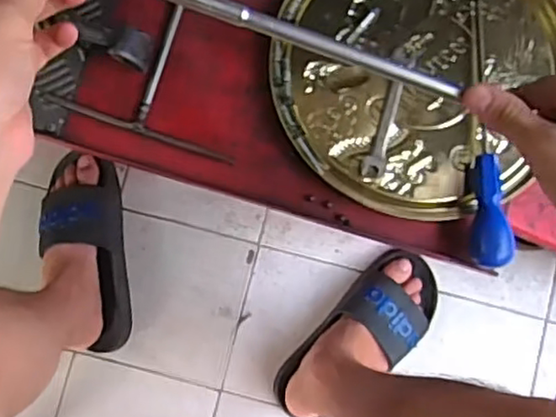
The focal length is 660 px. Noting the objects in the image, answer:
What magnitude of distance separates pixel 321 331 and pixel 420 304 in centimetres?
13.4

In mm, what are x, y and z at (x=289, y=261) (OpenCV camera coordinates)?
(14, 72, 895)

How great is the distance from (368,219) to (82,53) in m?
0.290

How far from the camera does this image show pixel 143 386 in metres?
0.847

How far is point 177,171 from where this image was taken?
58.2 centimetres

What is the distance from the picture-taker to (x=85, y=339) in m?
0.816

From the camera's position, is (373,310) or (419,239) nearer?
(419,239)

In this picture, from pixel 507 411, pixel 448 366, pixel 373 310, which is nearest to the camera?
pixel 507 411

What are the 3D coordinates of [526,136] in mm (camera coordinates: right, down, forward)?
(130, -37, 361)

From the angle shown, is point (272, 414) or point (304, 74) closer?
point (304, 74)

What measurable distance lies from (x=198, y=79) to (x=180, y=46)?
1.32 inches

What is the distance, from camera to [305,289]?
0.888 meters

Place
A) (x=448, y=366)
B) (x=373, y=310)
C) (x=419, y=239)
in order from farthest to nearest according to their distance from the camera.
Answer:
1. (x=448, y=366)
2. (x=373, y=310)
3. (x=419, y=239)

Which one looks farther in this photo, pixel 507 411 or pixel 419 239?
pixel 419 239

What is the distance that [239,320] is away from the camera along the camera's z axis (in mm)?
875

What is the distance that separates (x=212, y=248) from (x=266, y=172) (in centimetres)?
33.0

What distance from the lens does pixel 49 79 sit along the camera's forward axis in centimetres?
57.3

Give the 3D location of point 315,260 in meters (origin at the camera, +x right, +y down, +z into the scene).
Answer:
(0.048, 0.071, 0.898)

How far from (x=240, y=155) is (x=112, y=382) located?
420mm

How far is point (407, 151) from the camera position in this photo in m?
0.586

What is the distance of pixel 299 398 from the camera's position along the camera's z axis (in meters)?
0.807

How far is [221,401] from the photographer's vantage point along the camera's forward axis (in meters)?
0.852

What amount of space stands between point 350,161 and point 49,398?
528 mm
